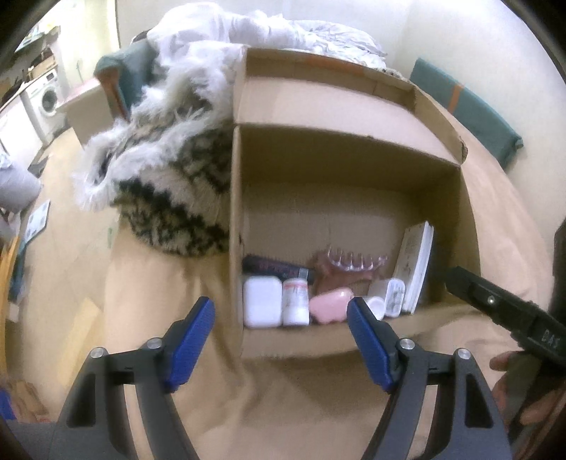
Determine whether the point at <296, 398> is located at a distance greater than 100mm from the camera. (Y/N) Y
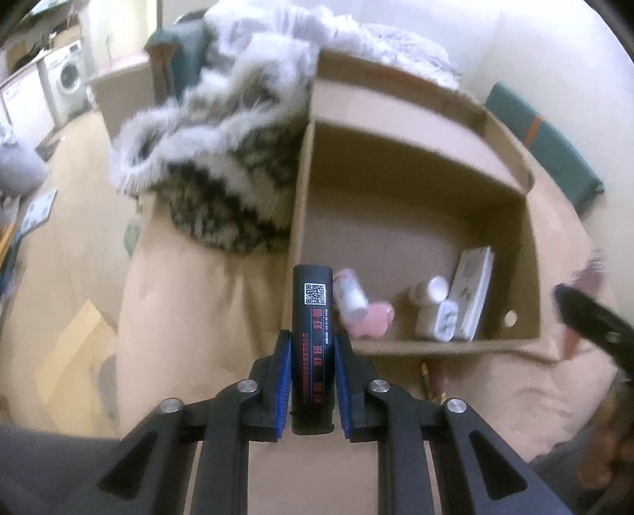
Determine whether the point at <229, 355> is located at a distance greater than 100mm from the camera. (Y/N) Y
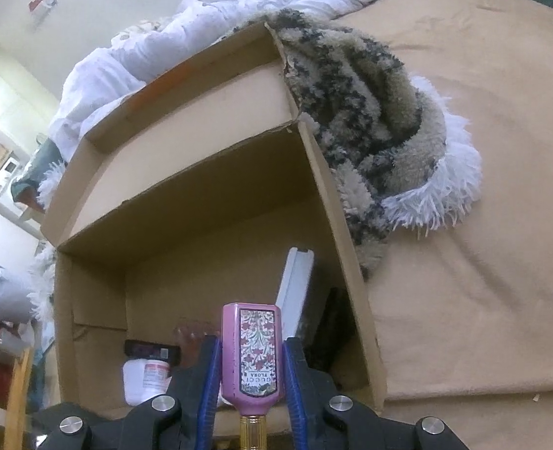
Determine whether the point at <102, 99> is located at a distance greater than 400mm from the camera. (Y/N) Y
